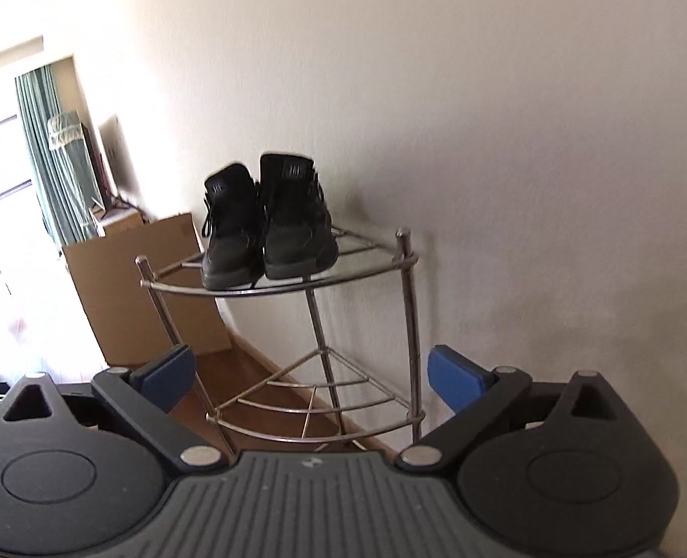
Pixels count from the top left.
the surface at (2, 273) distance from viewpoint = 2.945 m
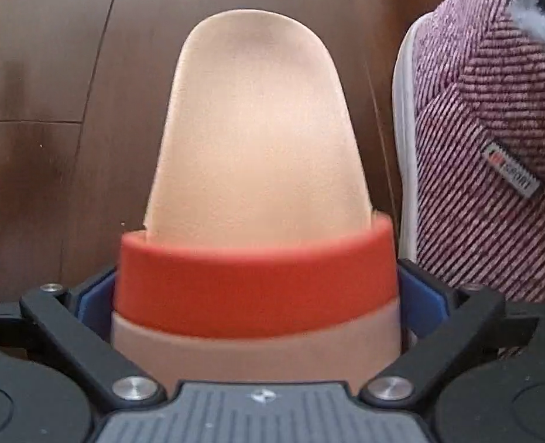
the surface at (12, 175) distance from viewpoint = 0.168 m
